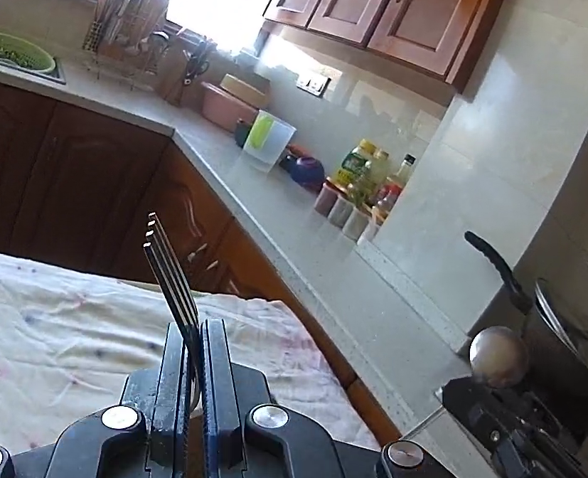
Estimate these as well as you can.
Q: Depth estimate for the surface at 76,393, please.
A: approximately 34.4 cm
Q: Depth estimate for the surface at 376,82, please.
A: approximately 144.5 cm
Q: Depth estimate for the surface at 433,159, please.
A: approximately 97.1 cm
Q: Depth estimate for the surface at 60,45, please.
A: approximately 133.9 cm
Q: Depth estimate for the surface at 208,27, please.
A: approximately 178.8 cm
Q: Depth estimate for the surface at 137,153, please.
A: approximately 121.8 cm
